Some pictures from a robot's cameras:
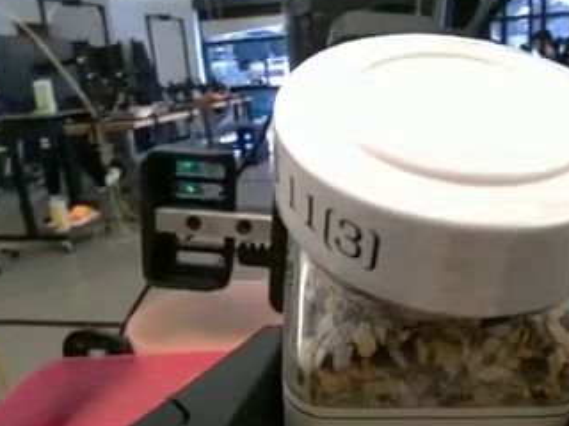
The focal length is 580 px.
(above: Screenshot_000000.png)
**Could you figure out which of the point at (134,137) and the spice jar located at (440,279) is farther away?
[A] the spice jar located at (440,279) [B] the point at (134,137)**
[B] the point at (134,137)

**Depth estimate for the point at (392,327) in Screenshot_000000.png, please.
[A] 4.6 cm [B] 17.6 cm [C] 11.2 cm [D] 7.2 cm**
[D] 7.2 cm

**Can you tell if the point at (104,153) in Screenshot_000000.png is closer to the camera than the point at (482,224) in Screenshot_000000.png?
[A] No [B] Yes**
[A] No

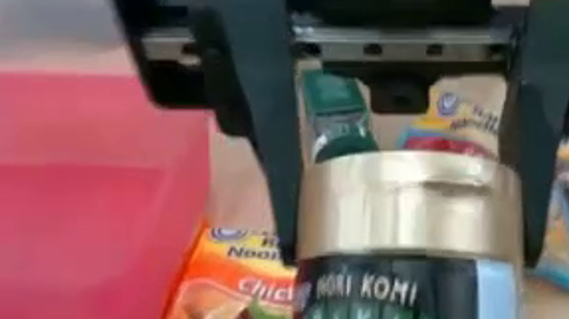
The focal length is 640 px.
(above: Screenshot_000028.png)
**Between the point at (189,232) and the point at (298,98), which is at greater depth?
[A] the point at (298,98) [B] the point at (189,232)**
[B] the point at (189,232)

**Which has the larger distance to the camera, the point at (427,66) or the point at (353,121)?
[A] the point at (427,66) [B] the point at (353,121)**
[B] the point at (353,121)

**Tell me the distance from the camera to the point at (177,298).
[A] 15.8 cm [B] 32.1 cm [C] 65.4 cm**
[B] 32.1 cm

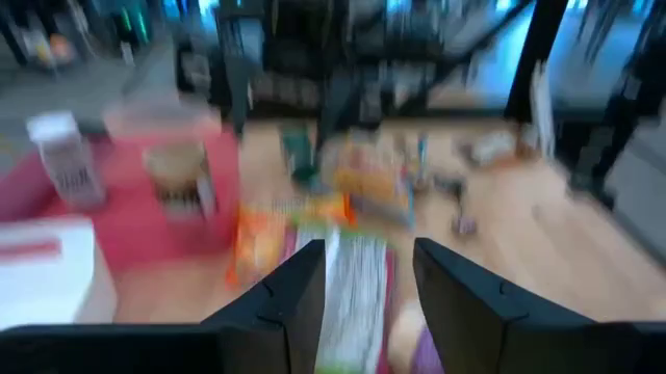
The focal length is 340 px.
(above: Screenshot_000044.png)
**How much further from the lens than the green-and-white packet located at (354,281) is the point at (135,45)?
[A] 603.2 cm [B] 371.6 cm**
[B] 371.6 cm

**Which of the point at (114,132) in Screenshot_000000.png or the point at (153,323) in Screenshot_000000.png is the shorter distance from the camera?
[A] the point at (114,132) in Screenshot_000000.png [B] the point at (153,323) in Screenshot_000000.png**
[B] the point at (153,323) in Screenshot_000000.png

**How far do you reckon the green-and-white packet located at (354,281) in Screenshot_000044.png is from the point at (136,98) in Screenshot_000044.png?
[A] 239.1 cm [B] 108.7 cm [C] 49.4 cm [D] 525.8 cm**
[C] 49.4 cm

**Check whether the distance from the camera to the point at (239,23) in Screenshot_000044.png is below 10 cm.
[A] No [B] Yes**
[A] No

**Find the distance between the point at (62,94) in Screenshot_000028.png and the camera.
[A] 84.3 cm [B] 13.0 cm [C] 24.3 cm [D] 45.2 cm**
[D] 45.2 cm

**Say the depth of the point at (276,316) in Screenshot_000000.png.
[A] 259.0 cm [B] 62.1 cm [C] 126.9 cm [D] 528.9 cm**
[B] 62.1 cm

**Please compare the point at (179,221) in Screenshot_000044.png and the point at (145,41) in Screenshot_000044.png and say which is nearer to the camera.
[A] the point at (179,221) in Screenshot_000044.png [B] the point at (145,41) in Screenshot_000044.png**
[A] the point at (179,221) in Screenshot_000044.png

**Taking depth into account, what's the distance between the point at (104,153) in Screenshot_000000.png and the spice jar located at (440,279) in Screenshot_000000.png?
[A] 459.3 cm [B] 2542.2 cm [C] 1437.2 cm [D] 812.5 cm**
[A] 459.3 cm

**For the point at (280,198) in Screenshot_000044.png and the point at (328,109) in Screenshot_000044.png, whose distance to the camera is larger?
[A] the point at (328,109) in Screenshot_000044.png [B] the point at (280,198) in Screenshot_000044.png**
[B] the point at (280,198) in Screenshot_000044.png

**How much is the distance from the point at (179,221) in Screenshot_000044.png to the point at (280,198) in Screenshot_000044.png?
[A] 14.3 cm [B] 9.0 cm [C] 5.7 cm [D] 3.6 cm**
[A] 14.3 cm

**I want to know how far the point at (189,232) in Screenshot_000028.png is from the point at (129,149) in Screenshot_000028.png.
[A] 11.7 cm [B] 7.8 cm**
[A] 11.7 cm

